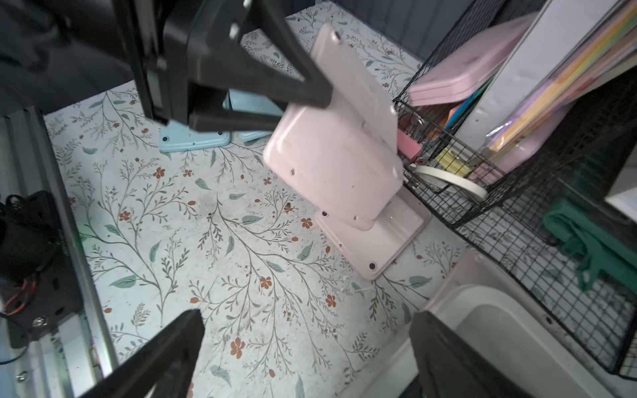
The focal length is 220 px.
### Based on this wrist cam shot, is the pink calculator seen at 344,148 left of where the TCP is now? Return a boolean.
False

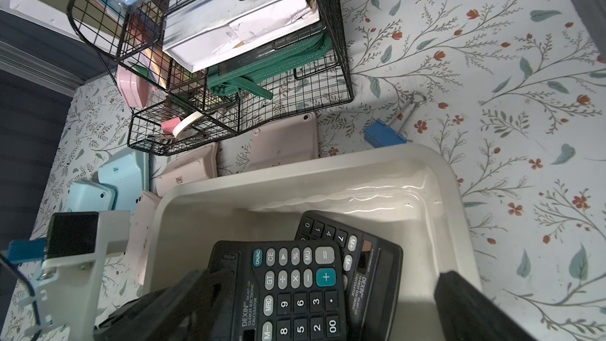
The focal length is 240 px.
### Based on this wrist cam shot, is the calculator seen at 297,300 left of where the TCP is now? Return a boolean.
True

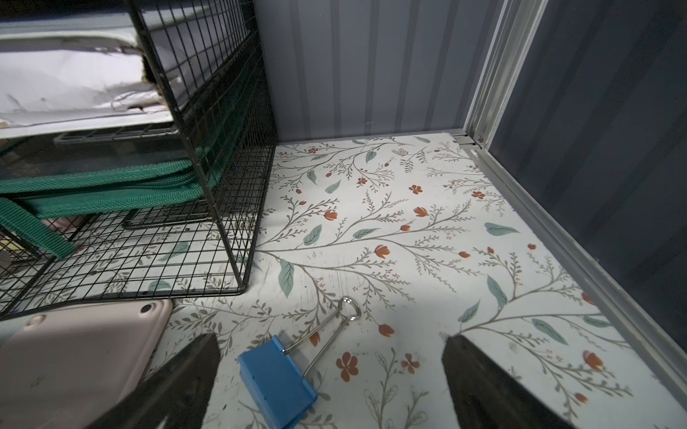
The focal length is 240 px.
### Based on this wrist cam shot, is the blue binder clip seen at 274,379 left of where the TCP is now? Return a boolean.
True

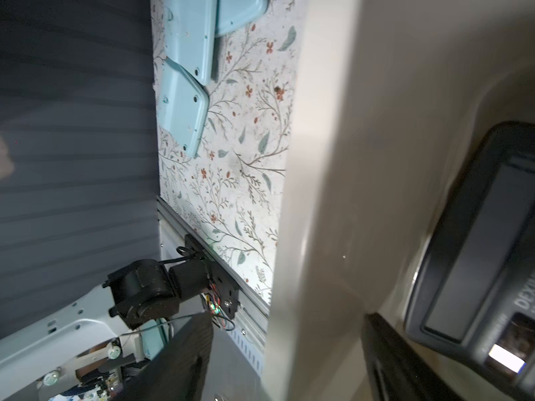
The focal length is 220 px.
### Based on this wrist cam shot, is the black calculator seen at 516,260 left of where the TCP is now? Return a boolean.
False

